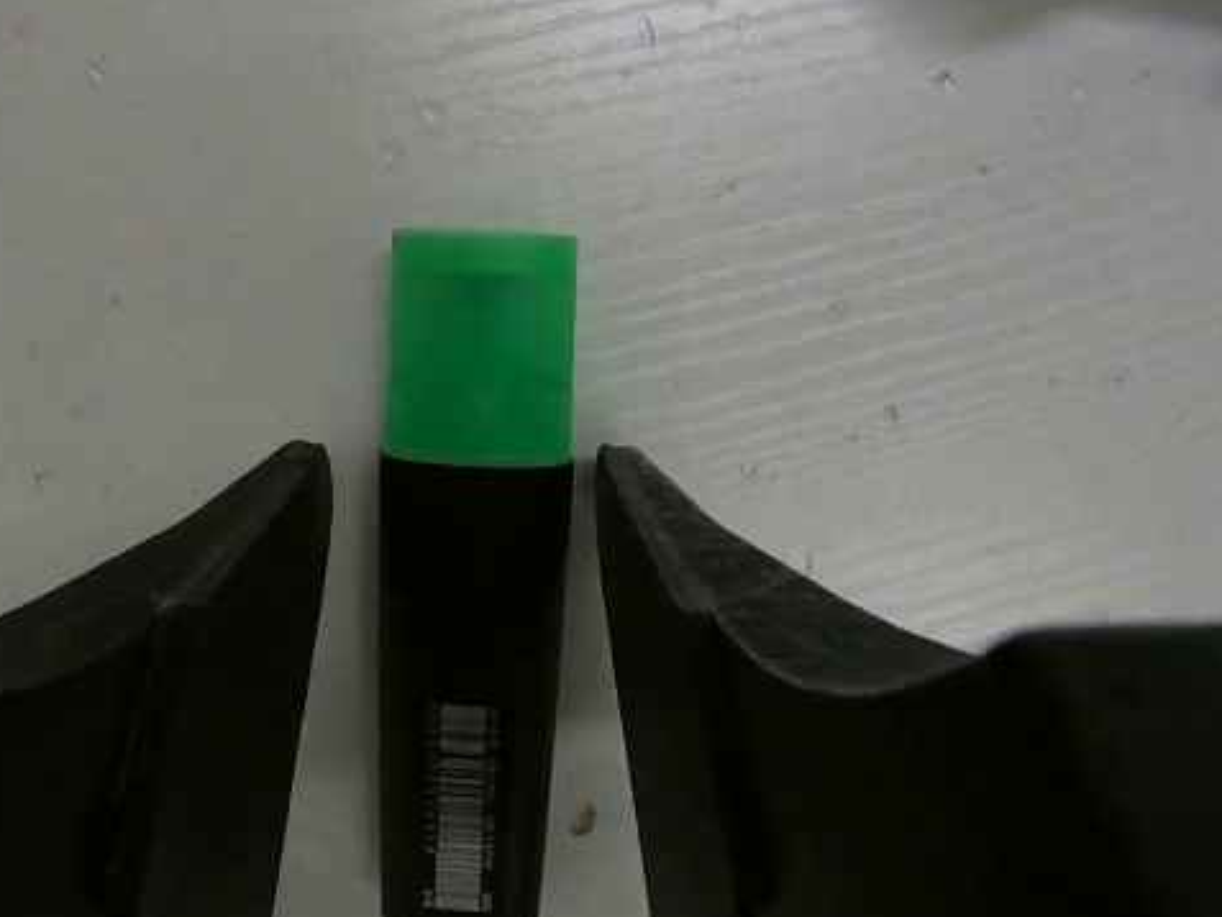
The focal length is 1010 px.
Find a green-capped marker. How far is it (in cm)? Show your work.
Pixel: (480, 393)
Opposite edges: (383, 586), (562, 589)
Apparent size = √((562 − 383)² + (589 − 586)²) = 179 px
Actual size ≈ 2.5 cm
Depth = focal length × actual size ÷ apparent size = 1010 × 2.5 ÷ 179 = 14.1 cm
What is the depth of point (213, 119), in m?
0.151
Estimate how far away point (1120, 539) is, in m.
0.157
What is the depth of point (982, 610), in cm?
15.7
